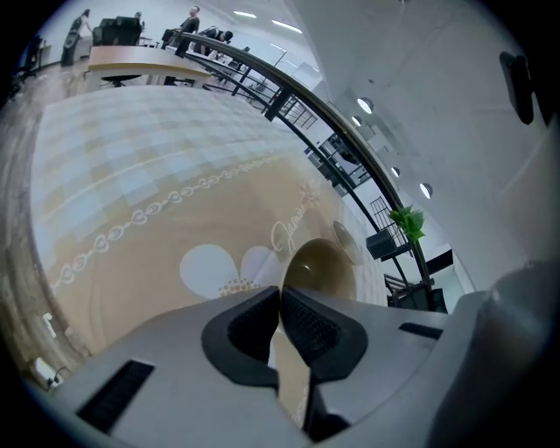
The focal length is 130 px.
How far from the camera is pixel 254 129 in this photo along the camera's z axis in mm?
393

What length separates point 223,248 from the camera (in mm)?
155

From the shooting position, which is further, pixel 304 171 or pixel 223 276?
pixel 304 171

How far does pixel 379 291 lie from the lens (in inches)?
16.61

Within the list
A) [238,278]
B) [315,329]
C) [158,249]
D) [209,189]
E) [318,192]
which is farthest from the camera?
[318,192]

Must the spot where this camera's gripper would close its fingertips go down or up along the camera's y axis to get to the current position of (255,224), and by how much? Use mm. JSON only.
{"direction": "up", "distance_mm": 48}

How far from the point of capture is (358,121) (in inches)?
148.70

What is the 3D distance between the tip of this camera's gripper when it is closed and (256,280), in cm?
6.8

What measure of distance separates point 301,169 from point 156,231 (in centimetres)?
45.8

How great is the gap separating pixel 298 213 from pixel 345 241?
0.460 feet

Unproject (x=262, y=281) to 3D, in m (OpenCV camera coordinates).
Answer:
(-0.021, 0.080, 0.166)

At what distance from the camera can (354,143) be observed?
2.009 ft

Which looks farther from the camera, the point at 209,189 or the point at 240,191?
the point at 240,191

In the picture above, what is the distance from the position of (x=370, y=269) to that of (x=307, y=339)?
20.96 inches

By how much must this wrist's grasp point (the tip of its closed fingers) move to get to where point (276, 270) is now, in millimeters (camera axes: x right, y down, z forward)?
(-12, 20, 78)

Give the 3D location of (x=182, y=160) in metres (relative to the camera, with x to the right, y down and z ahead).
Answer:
(-0.152, -0.096, 0.170)

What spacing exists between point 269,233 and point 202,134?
0.818 feet

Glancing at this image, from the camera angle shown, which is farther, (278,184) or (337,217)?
(337,217)

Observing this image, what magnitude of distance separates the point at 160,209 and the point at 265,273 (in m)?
0.156

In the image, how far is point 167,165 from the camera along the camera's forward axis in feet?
0.492

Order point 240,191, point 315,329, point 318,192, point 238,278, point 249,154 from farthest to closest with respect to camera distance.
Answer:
1. point 318,192
2. point 249,154
3. point 240,191
4. point 238,278
5. point 315,329

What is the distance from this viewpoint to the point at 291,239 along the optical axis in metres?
0.244

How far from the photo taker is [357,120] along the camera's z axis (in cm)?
376.2

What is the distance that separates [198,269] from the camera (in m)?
0.124

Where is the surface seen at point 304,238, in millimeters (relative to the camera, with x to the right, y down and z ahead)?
(54, 36, 272)

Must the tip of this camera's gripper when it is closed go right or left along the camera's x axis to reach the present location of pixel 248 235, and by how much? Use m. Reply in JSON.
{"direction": "left", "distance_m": 0.053}

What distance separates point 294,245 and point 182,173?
8.60 inches
